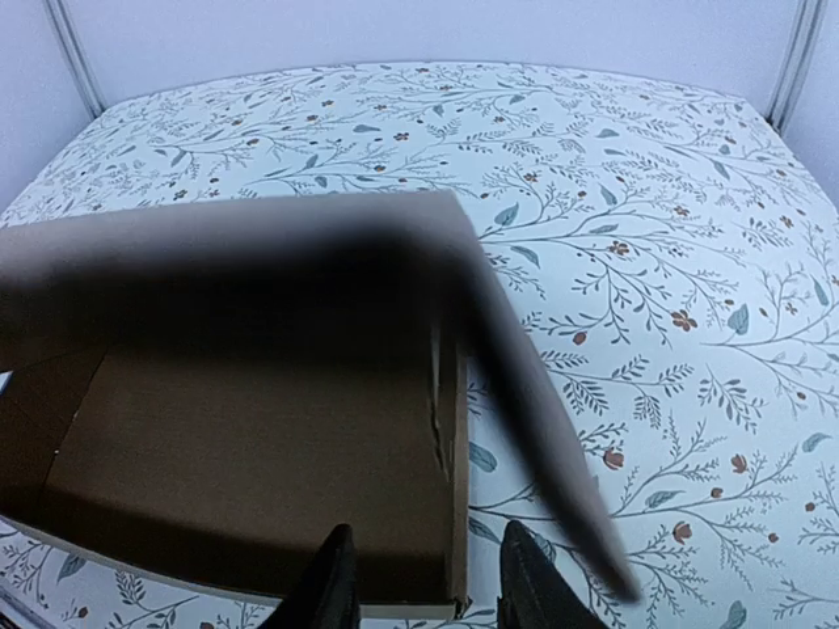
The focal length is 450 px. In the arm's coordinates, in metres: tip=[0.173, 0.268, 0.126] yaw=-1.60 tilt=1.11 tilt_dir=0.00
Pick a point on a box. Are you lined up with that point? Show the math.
Box: at (202, 465)
Going straight down, the gripper lands at: (445, 580)
Gap right in the picture: about -0.132 m
Gap up in the picture: about 0.055 m
Picture right, in the arm's axes = (cos(yaw), sin(yaw)) = (cos(-1.60), sin(-1.60)) = (-0.029, -1.000)
Picture up, in the arm's axes = (-sin(yaw), cos(yaw)) = (1.000, -0.029)
Move = gap right * picture right + gap up * picture up = -0.132 * (-0.029, -1.000) + 0.055 * (1.000, -0.029) = (0.059, 0.130) m
Target = tip + move = (0.173, 0.268) + (0.059, 0.130) = (0.232, 0.398) m
Distance to move = sqrt(0.059^2 + 0.130^2) = 0.143 m
Lined up (within 0.02 m)? 0.143 >= 0.02, so no
